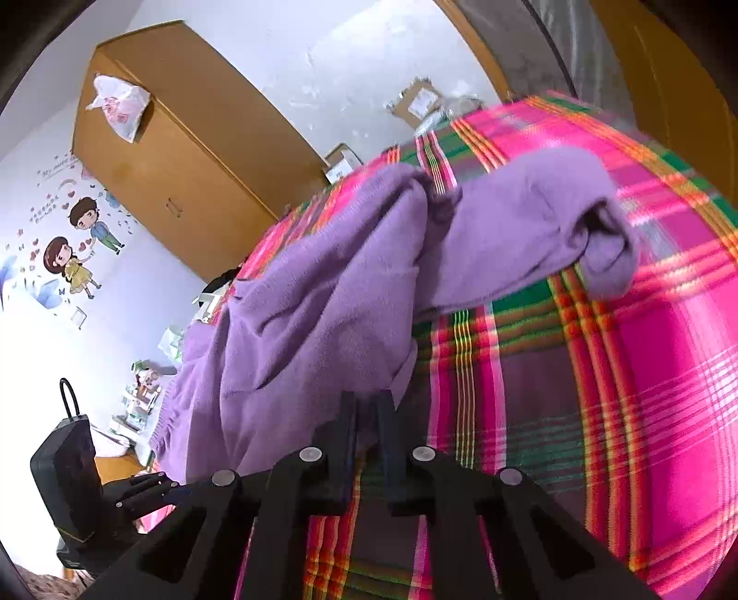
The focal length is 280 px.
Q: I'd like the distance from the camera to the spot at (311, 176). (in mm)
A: 1232 millimeters
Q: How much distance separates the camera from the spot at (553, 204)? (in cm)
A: 13.1 centimeters
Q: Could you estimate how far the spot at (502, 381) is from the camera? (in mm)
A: 123 millimeters
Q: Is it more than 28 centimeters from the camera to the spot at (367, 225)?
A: No
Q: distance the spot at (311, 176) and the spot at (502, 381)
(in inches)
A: 54.2 inches
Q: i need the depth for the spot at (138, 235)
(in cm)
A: 117.8 centimeters
